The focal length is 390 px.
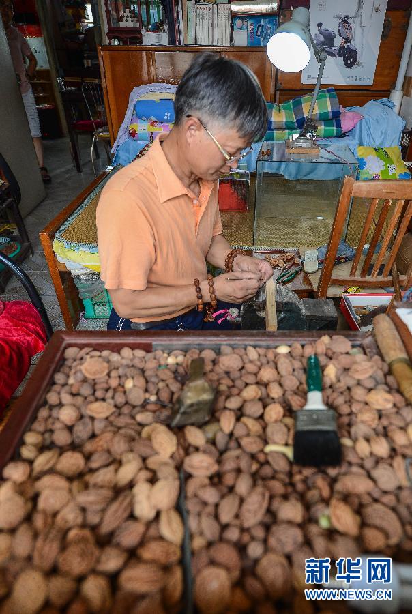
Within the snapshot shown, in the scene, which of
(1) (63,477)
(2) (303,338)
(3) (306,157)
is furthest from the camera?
(3) (306,157)

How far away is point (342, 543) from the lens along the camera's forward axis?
0.57m

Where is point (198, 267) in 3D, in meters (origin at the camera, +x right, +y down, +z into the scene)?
(-0.03, -0.15, 1.51)

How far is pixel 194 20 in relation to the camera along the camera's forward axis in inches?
156

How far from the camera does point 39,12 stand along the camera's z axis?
21.5ft

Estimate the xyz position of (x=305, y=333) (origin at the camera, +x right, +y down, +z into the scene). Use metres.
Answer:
(0.23, 0.06, 0.91)

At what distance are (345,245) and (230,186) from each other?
4.25 ft

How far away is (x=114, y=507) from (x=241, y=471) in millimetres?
214

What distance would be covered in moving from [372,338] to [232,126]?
0.64m

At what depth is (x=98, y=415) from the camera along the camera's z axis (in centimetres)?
76

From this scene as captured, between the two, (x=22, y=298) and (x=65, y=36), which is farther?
(x=65, y=36)

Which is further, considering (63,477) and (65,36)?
(65,36)

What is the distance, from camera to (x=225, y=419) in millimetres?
735

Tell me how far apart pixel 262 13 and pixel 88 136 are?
16.0ft

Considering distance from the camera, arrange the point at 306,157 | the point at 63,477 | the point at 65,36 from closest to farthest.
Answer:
the point at 63,477 → the point at 306,157 → the point at 65,36

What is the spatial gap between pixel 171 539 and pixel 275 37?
2782 millimetres

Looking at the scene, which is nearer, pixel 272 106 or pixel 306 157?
pixel 306 157

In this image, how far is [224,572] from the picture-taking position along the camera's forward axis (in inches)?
21.3

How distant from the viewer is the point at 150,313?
4.44 feet

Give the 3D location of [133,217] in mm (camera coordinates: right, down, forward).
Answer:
(-223, -274, 1192)

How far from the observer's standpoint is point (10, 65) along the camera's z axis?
4.05 m

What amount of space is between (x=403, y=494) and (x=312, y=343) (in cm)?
35

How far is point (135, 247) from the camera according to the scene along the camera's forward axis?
1.20m
